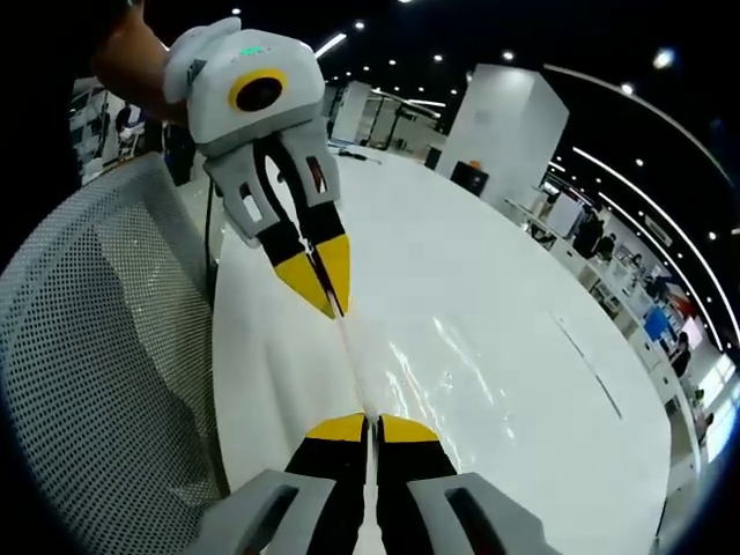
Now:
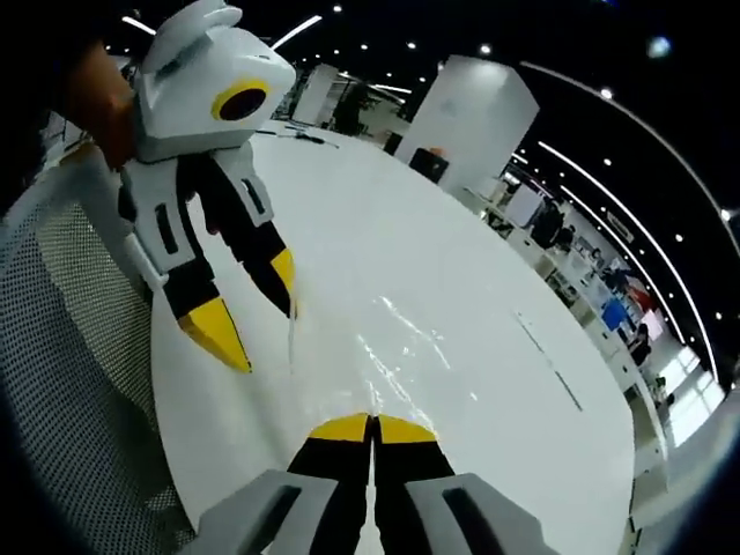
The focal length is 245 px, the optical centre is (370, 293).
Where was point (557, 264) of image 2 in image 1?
[600, 274]
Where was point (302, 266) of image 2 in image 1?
[352, 271]
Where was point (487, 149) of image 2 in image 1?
[524, 159]
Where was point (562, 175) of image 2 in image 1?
[599, 180]
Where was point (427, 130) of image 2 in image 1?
[463, 142]
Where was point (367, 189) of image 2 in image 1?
[410, 202]
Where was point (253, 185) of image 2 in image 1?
moved
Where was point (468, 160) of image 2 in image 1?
[507, 170]
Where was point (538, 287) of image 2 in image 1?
[579, 295]
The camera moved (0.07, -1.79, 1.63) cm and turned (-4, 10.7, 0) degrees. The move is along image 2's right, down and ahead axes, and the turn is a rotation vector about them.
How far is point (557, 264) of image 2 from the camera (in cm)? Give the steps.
In image 1: (600, 274)
Lens distortion: too large to triangulate
Estimated depth: about 170.1 cm
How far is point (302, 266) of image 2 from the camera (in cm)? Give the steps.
In image 1: (352, 271)
Lens distortion: small
Corrected for the turn = (352, 271) rotated by (4, -10.7, 0) degrees = (304, 253)
Parallax in y = 253 - 266 = -13 px
Pixels from centre = 253 - 293 = -40 px
Depth = (focal length * move down - pixels from centre * move ahead) / parallax = (245 * (-1.79) - (-40) * 1.63) / (-13) = (-438.55 - (-65.2)) / (-13) = -373.35 / (-13) = 28.7 cm
